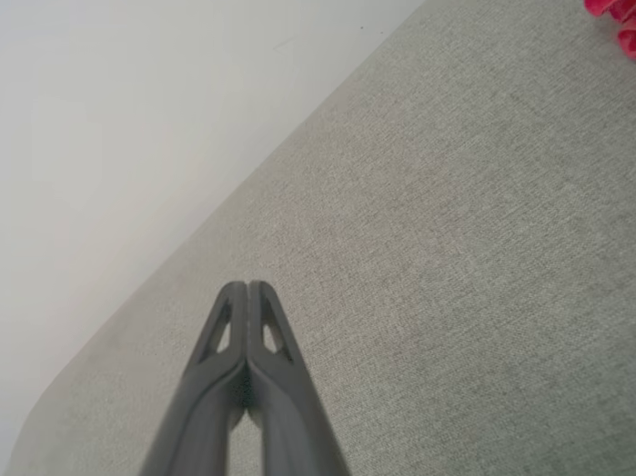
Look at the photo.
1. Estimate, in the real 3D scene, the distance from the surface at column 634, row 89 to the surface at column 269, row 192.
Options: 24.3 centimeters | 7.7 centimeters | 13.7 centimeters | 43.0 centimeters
24.3 centimeters
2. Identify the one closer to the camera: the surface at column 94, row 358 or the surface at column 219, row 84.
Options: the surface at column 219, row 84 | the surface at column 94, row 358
the surface at column 94, row 358
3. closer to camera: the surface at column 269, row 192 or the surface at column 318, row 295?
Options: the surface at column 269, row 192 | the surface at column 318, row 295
the surface at column 318, row 295
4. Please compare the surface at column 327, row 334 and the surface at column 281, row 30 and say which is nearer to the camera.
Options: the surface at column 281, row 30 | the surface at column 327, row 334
the surface at column 327, row 334
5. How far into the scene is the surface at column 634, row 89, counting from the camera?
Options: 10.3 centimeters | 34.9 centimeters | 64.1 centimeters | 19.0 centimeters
19.0 centimeters
